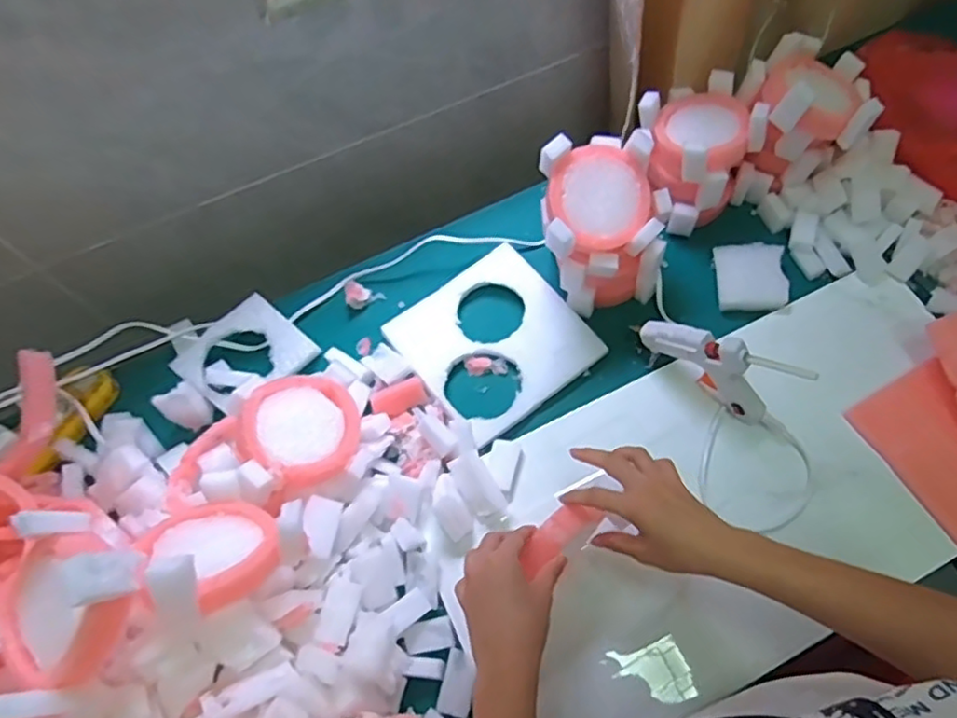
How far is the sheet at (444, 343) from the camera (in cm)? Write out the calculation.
Edge pixels: (429, 390), (556, 291)
True size ≈ 17.4 cm
Apparent size = √((556 − 429)² + (390 − 291)²) = 161 px
Focal length ≈ 650 px
Depth = focal length × true size ÷ apparent size = 650 × 17.4 ÷ 161 = 70.2 cm
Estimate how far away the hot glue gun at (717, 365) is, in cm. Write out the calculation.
Edge pixels: (639, 329), (818, 376)
True size ≈ 18.1 cm
Apparent size = √((818 − 639)² + (376 − 329)²) = 185 px
Depth = focal length × true size ÷ apparent size = 650 × 18.1 ÷ 185 = 63.6 cm
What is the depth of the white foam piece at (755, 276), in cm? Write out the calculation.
Edge pixels: (716, 280), (789, 281)
True size ≈ 8.2 cm
Apparent size = √((789 − 716)² + (281 − 280)²) = 73 px
Depth = focal length × true size ÷ apparent size = 650 × 8.2 ÷ 73 = 73.0 cm
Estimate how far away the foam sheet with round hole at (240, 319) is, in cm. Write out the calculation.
Edge pixels: (202, 395), (291, 321)
True size ≈ 12.3 cm
Apparent size = √((291 − 202)² + (395 − 321)²) = 116 px
Depth = focal length × true size ÷ apparent size = 650 × 12.3 ÷ 116 = 68.9 cm
